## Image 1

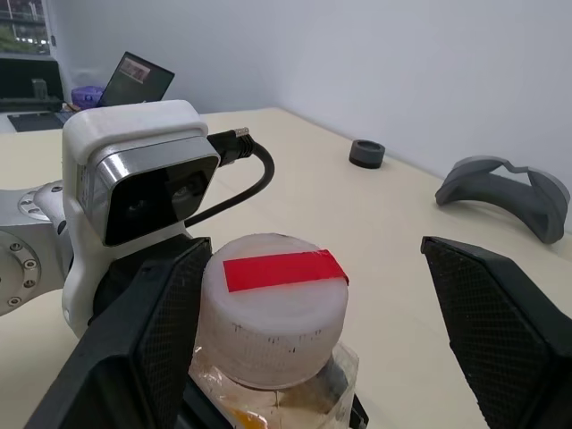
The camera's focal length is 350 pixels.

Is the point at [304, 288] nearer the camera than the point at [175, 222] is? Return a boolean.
true

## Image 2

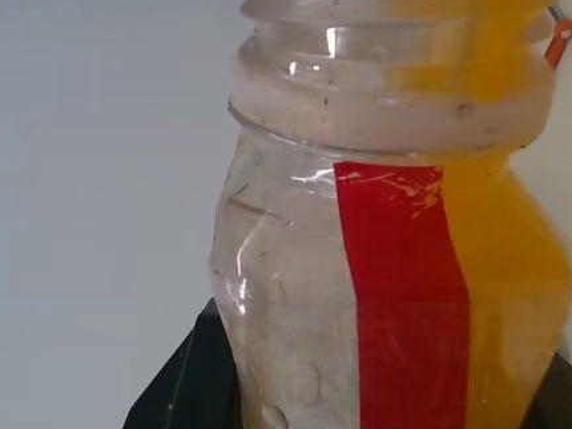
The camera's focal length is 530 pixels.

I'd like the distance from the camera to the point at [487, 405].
In camera coordinates, the point at [487, 405] has a depth of 6.0 cm.

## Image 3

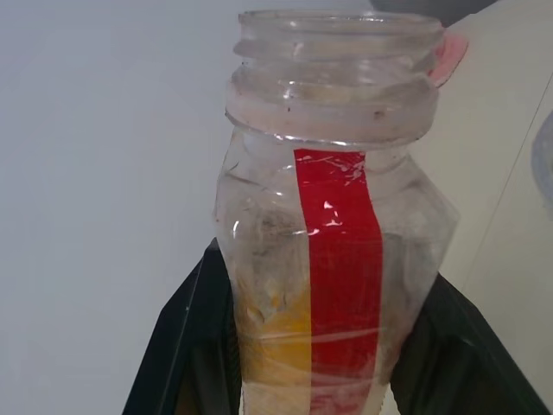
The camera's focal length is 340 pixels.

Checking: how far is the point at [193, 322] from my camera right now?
Relative to the camera, the point at [193, 322] sits at a depth of 6.0 cm.

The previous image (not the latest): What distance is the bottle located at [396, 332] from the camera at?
Seen from the camera, the bottle located at [396, 332] lies at a depth of 5.9 cm.

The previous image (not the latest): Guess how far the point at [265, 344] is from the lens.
The z-distance from the camera to the point at [265, 344] is 6.3 cm.

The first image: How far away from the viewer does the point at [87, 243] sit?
In camera coordinates, the point at [87, 243] has a depth of 14.2 cm.

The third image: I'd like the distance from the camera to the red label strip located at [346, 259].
From where the picture was taken, the red label strip located at [346, 259] is about 5.8 cm away.

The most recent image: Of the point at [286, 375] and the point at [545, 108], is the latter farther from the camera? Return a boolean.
true

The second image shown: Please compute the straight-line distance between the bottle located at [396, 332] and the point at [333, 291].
Straight-line distance, the bottle located at [396, 332] to the point at [333, 291]: 0.9 cm.

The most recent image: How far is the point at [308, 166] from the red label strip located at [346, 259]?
In the real scene, the point at [308, 166] and the red label strip located at [346, 259] are separated by 2.0 cm, point to point.

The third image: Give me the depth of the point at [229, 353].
The point at [229, 353] is at a depth of 6.3 cm.

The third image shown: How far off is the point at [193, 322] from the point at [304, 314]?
The segment joining the point at [304, 314] and the point at [193, 322] has a length of 2.0 cm.

